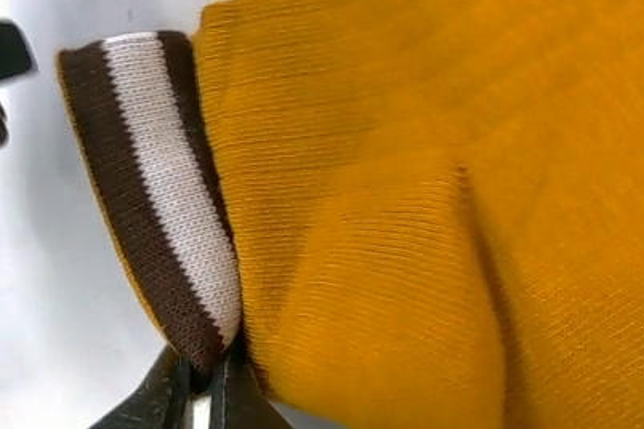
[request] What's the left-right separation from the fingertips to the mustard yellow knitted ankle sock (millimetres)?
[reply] right: 43 mm
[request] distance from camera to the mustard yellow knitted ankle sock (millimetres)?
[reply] 100 mm
